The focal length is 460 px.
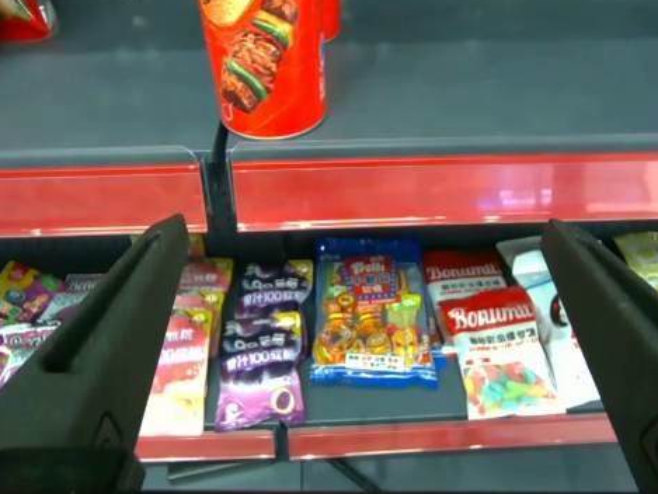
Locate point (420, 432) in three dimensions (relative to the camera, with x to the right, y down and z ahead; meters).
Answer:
(0.111, 0.226, 0.555)

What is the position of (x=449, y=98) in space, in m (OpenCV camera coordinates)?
(0.076, -0.093, 0.290)

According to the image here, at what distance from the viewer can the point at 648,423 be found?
8.6cm

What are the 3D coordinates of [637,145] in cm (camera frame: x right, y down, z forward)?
(16.9, -5.6, 25.0)

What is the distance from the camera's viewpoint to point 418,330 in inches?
23.54

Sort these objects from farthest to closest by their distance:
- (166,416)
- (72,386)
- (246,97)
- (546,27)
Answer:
(166,416) → (546,27) → (246,97) → (72,386)

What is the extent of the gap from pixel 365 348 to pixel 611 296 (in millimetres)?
495

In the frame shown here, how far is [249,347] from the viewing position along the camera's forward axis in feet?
1.96

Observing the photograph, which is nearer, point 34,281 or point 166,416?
point 166,416

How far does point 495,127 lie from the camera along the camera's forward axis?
10.41 inches

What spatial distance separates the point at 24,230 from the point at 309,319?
1.340ft

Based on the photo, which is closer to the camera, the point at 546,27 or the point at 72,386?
the point at 72,386

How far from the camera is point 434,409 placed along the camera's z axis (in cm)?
56.0

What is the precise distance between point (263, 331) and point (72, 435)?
21.78 inches

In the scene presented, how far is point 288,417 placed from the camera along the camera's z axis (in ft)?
1.78

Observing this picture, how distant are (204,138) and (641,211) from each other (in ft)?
0.82

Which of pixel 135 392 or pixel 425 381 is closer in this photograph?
pixel 135 392

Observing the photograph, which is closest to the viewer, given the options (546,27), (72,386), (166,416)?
(72,386)

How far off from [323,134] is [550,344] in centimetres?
49.0

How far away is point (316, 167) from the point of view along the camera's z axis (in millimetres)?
244

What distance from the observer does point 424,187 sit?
0.818ft

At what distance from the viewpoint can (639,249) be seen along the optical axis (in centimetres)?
71.6

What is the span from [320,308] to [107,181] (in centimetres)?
40.3
